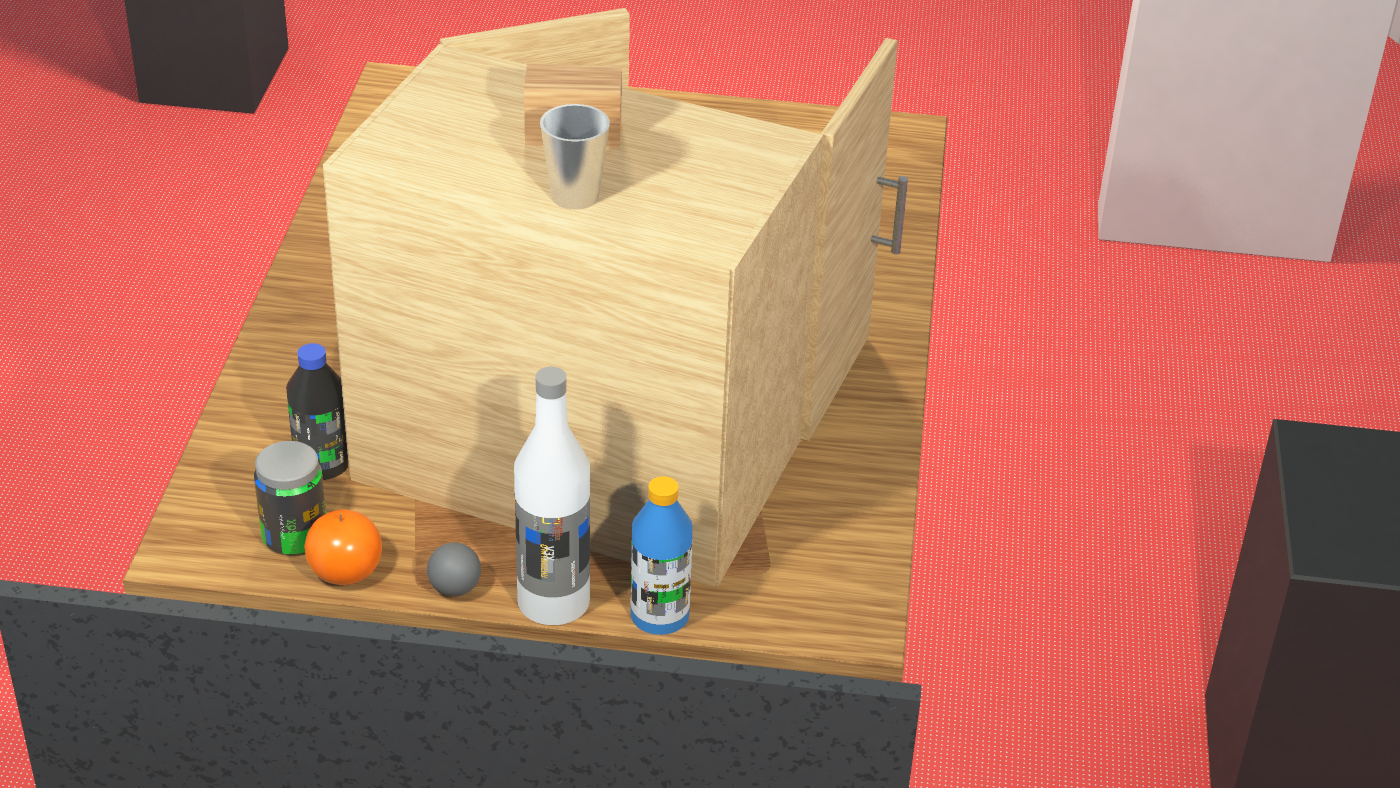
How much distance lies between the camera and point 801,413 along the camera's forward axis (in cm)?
258.5

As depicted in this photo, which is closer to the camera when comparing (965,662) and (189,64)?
(965,662)

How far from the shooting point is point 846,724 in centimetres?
203.9

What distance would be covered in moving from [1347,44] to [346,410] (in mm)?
2294

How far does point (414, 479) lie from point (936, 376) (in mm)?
1708

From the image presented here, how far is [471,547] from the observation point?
2.458m

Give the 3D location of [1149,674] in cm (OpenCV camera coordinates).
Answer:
(68.7, 42.8, 348.1)

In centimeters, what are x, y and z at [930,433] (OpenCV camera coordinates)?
(39.6, 6.8, 391.2)

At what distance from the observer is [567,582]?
233.6 centimetres

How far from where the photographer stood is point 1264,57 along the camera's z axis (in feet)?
13.416

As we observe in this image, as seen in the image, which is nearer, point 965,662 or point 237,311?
point 965,662

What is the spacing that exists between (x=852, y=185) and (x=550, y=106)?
0.377m

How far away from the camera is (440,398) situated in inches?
94.79

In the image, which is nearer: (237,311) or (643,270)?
(643,270)

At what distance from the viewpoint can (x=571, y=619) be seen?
2.373 meters

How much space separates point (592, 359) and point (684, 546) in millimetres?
210

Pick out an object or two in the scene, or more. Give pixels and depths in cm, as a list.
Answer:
- cup [574, 153]: 218.1 cm
- jar [288, 495]: 238.2 cm

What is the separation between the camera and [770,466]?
250.8cm
